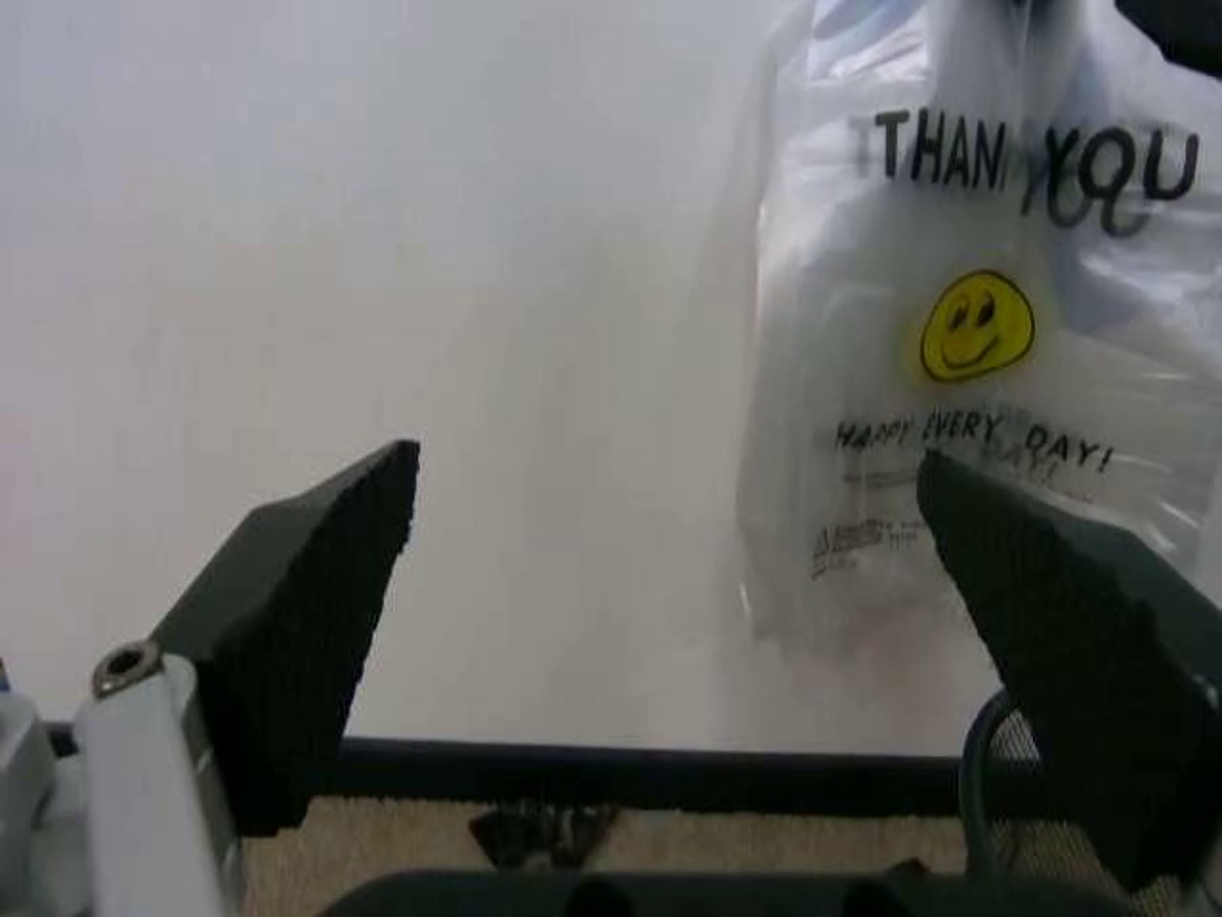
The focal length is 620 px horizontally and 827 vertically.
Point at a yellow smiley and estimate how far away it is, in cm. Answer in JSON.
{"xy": [982, 323], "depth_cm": 42.2}
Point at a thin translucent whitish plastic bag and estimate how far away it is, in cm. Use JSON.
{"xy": [990, 209], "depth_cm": 40.3}
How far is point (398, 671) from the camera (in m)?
0.542
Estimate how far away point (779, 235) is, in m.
0.367
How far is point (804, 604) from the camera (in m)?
0.438
